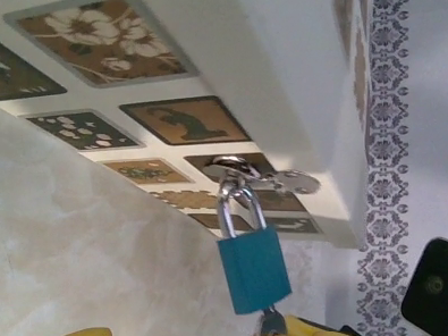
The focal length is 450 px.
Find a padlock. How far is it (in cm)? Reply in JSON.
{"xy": [252, 257], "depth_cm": 14.3}
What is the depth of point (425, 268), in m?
0.201
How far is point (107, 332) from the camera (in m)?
0.088
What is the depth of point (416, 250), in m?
0.647
